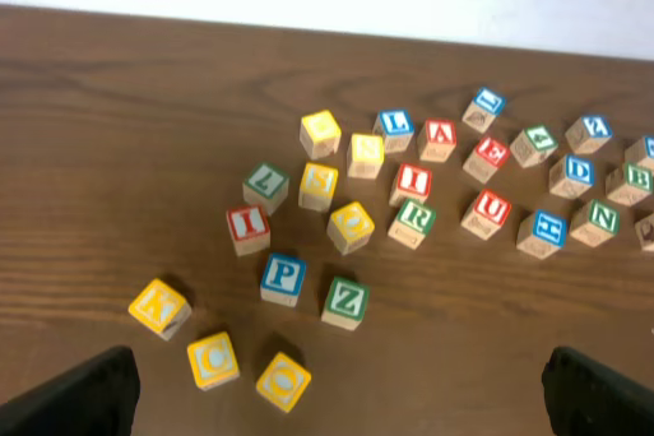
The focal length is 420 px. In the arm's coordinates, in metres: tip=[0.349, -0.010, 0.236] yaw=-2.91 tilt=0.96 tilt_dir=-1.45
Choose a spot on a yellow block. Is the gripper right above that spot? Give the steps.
Yellow block: at (284, 381)
Where the gripper would land: (282, 422)
Gap right in the picture ≈ -0.001 m
Gap up in the picture ≈ 0.025 m
Picture right, in the arm's axes = (cos(yaw), sin(yaw)) = (cos(-2.91), sin(-2.91)) = (-0.973, -0.230)
Picture up, in the arm's axes = (-sin(yaw), cos(yaw)) = (0.230, -0.973)
Move = gap right · picture right + gap up · picture up = -0.001 · (-0.973, -0.230) + 0.025 · (0.230, -0.973) = (0.007, -0.024) m
New position = tip + move = (0.349, -0.010) + (0.007, -0.024) = (0.356, -0.034) m
Distance to move = √(0.007² + (-0.024)²) = 0.025 m
Lined up (within 0.02 m)? 0.025 ≥ 0.02, so no
